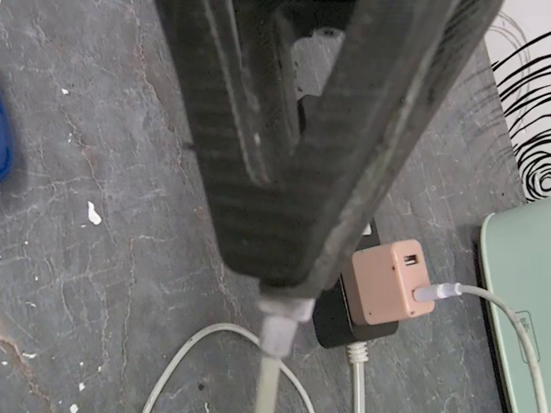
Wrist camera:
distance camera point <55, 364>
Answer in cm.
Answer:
22.3
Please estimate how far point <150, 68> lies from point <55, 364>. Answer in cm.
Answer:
17.1
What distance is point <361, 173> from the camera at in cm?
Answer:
7.8
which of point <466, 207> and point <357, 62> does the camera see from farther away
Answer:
point <466, 207>
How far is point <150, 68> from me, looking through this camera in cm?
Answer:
30.8
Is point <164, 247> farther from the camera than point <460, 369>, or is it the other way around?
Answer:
point <460, 369>
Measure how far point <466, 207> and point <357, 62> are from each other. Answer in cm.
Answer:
46.5
